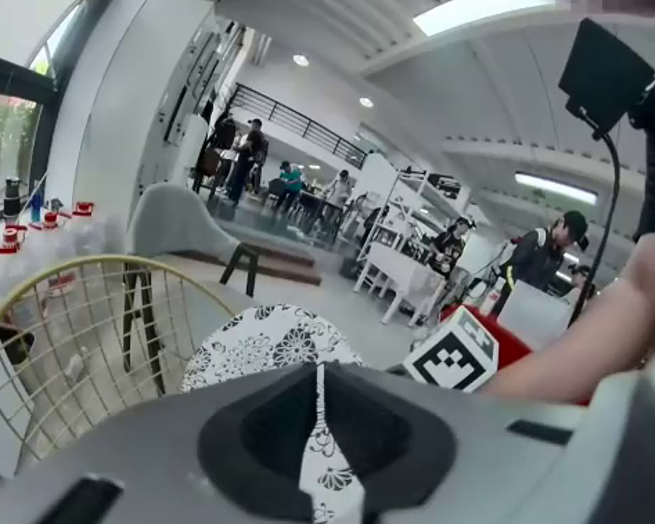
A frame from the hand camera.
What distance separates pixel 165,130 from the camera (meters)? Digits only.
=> 1.02
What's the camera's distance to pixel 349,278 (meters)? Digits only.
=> 3.45
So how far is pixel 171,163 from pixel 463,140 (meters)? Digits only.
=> 3.94
